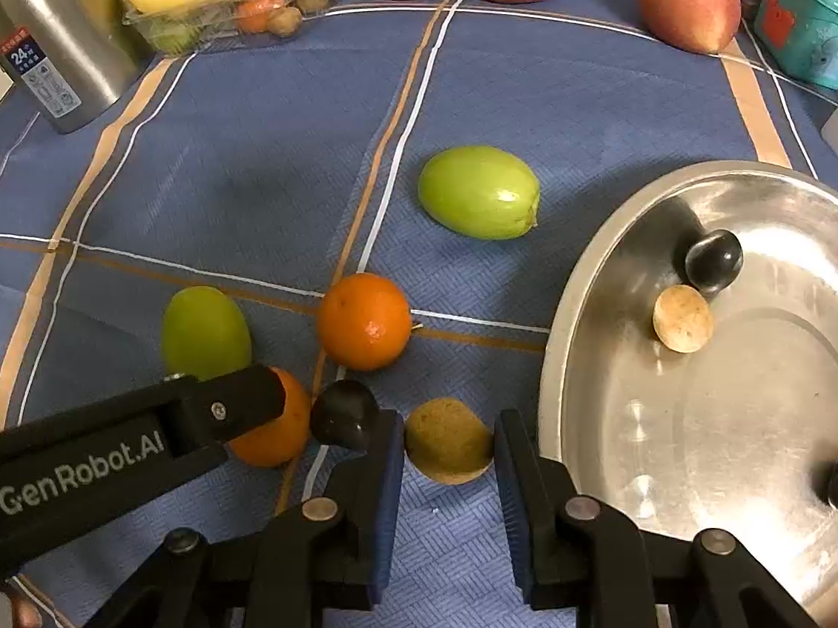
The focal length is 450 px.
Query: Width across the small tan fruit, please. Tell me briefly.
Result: Something like 2.7 cm.
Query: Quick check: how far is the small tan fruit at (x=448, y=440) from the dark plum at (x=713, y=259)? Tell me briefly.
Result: roughly 13.1 cm
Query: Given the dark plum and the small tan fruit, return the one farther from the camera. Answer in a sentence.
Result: The dark plum is the more distant one.
